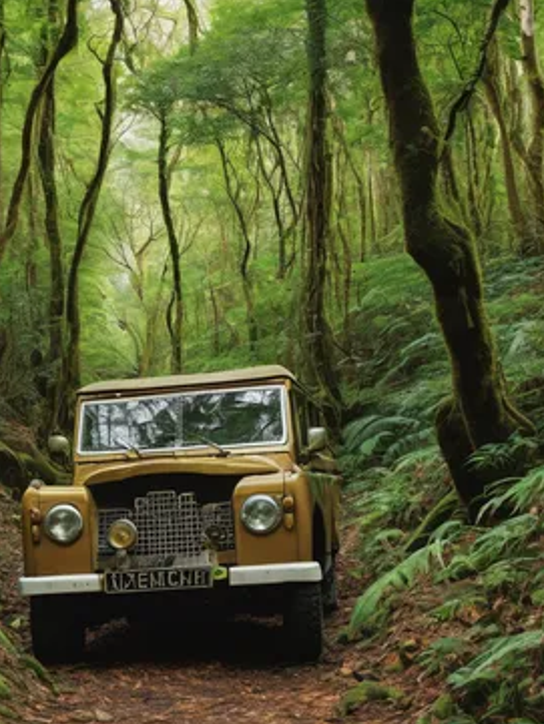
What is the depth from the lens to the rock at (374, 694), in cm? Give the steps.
Edges: (337, 708), (402, 692)
Actual size parallel to the image plane ~ 38.6 cm
Size in the image = sqrt((402 - 337)**2 + (708 - 692)**2) = 67 px
Focal length ~ 940 px
Distance from the camera = focal length * actual size / size in the image = 940 * 38.6 / 67 = 541.6 cm
